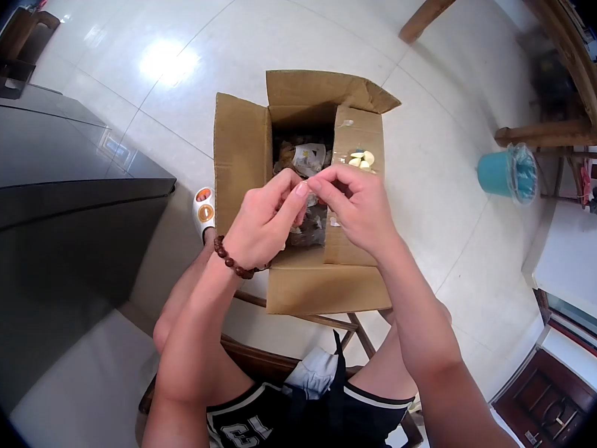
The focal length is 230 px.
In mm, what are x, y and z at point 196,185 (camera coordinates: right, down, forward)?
(-379, -143, 782)

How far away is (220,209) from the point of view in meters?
0.388

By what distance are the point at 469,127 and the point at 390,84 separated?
0.497m

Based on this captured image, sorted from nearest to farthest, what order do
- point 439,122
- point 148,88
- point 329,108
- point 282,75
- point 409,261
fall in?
point 409,261 → point 282,75 → point 329,108 → point 148,88 → point 439,122

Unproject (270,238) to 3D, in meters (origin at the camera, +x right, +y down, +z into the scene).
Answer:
(-0.030, 0.016, 0.247)

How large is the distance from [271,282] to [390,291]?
0.871 ft

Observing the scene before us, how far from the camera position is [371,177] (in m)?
0.245

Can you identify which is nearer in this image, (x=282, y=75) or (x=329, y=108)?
(x=282, y=75)

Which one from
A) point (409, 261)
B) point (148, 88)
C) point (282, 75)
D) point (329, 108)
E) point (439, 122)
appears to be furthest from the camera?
point (439, 122)

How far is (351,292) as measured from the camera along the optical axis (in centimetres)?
46.5

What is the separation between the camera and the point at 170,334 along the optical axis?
0.801ft

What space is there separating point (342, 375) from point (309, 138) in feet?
2.073

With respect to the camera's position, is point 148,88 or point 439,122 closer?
point 148,88

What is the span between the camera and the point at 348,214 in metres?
0.256

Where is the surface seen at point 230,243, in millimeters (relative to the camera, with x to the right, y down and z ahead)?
(-80, 23, 260)

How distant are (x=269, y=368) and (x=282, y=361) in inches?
1.37

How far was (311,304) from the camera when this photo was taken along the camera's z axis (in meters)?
0.433

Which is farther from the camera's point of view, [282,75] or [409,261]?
[282,75]

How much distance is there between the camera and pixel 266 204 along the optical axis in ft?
0.826

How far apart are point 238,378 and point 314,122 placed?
614mm

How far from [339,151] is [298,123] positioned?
0.600 ft

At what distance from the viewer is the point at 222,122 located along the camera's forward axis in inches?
14.60

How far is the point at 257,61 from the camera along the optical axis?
721 mm
